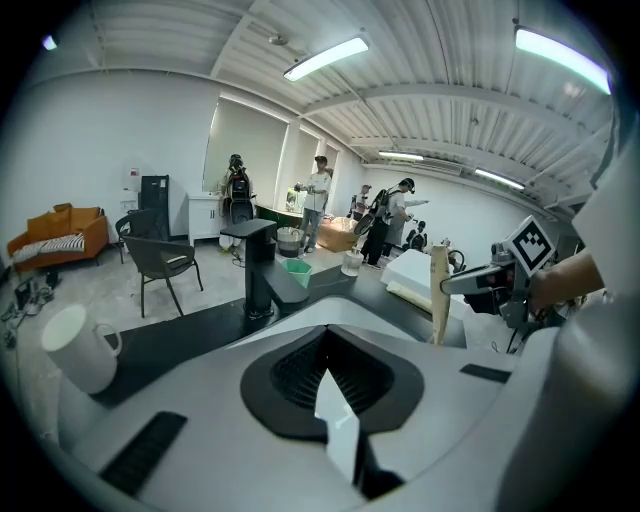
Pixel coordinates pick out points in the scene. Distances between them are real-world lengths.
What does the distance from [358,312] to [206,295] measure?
4.724 feet

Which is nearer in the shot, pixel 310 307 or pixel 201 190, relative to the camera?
pixel 310 307

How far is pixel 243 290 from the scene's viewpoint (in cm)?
140.7

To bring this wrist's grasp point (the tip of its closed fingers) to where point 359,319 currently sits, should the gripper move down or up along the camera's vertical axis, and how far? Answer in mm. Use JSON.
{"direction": "down", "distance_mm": 121}

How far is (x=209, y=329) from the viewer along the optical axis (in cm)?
21.3

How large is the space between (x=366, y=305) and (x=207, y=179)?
3.013 meters

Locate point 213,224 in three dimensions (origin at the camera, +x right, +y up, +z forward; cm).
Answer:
(-164.2, 44.0, 198.1)

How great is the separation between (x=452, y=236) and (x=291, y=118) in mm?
5134

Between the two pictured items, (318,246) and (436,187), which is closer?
(318,246)

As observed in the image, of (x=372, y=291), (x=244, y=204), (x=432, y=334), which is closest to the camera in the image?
(x=432, y=334)

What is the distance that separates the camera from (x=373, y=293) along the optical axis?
449mm

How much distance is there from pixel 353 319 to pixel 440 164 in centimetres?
488.7

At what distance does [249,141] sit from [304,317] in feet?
10.789

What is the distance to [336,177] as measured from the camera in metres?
4.276

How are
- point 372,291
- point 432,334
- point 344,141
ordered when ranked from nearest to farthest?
point 432,334, point 372,291, point 344,141

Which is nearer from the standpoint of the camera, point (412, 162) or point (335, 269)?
point (335, 269)

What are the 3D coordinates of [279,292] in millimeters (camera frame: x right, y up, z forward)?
(-51, -47, 176)

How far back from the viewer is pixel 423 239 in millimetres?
3458

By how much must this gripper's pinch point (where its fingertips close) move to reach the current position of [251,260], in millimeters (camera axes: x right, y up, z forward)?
(-123, 42, 123)

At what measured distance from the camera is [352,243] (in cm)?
335.5

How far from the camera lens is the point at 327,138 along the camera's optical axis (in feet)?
11.272

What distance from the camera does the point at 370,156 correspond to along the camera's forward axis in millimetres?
4599

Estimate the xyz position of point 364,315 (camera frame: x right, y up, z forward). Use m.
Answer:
(0.112, -0.164, 0.376)

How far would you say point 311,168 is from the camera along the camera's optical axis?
3630 millimetres

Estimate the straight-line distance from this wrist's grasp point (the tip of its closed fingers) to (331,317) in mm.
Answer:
271

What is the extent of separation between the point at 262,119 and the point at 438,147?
369.1 centimetres

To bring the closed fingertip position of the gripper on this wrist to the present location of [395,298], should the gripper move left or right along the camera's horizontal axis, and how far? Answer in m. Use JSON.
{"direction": "right", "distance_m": 0.225}
